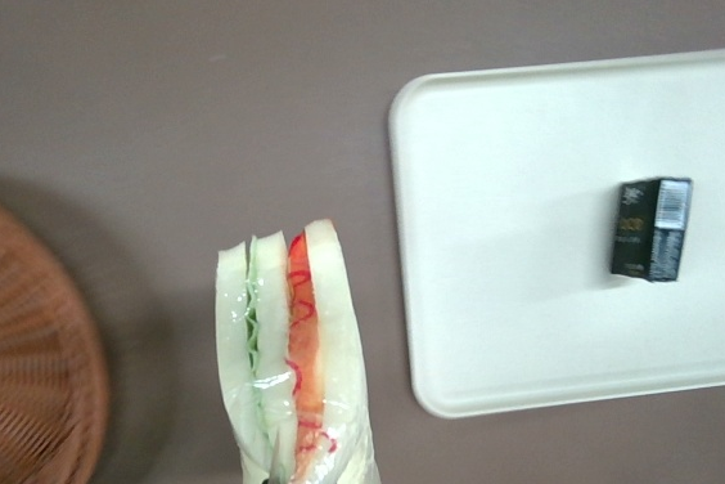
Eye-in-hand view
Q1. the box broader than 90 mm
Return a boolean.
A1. False

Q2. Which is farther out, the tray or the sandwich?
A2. tray

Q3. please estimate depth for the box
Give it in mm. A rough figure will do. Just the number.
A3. 351

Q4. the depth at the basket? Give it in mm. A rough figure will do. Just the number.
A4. 380

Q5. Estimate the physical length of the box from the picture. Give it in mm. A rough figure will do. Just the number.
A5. 70

